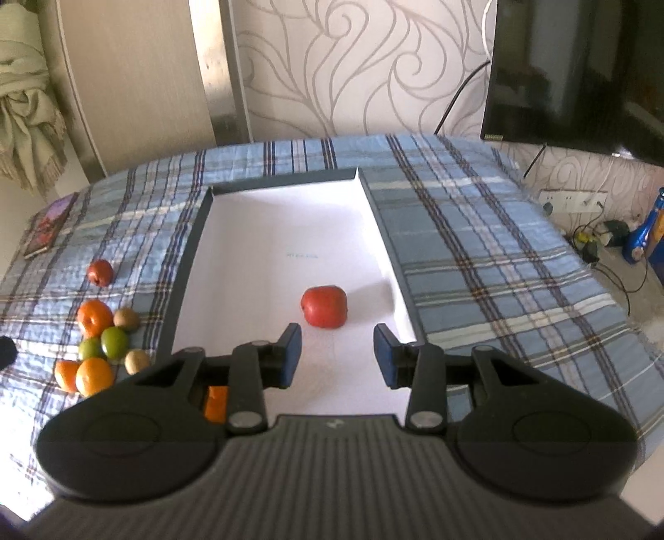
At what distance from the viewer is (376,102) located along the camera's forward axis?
1.784 ft

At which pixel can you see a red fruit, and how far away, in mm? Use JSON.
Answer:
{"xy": [324, 305], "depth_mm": 220}

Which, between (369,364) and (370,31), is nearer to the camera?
(369,364)

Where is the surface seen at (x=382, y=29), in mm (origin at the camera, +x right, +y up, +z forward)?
(81, 407, 438)

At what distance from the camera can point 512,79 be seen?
425 millimetres

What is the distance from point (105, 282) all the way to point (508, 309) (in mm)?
406

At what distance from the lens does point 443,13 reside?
1.347 ft

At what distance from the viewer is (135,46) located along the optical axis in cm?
35.5

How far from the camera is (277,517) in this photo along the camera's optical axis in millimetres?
33

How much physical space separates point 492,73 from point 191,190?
53.3cm

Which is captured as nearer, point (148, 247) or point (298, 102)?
point (148, 247)

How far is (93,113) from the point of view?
418 mm

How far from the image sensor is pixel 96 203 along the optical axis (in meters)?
0.392

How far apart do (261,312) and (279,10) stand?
49.6 cm

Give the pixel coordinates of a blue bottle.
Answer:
(641, 235)

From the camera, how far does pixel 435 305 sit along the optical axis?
0.247 meters

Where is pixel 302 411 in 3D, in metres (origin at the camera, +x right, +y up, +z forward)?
(-0.023, -0.103, 0.187)

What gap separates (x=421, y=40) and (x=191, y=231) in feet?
1.683

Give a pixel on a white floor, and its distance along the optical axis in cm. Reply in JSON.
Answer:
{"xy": [257, 233], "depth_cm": 31.5}

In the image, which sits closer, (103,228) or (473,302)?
(473,302)
